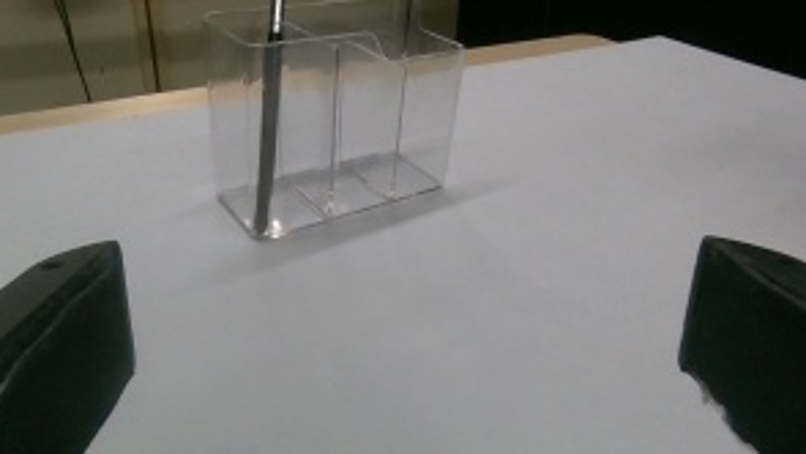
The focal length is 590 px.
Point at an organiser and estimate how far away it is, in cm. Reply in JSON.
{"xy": [362, 72], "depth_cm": 28.2}
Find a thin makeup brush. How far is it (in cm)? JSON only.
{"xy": [271, 53], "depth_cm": 25.1}
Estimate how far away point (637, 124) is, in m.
0.461
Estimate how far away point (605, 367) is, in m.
0.239
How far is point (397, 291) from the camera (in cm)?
27.4
